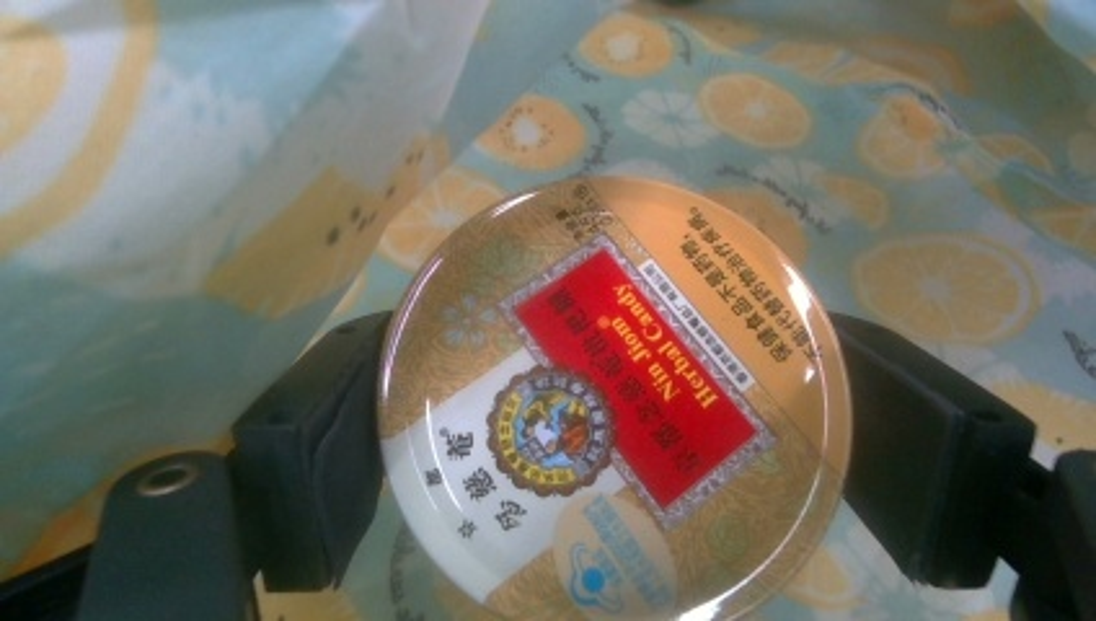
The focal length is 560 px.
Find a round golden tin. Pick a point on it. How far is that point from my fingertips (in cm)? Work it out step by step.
Where the fingertips would meet: at (596, 348), depth ≈ 11.4 cm
Round golden tin: at (608, 399), depth ≈ 7.2 cm
Ahead = object depth − fingertip depth = 7.2 − 11.4 = -4.2 cm
Right of the fingertips ≈ -0.2 cm
Down from the fingertips ≈ 0.4 cm
Total distance = √(ahead² + right² + down²) = √((-4.2)² + (-0.2)² + 0.4²) = 4.2 cm
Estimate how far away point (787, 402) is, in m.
0.07
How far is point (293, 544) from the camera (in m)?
0.06
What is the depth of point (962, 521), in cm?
6.7
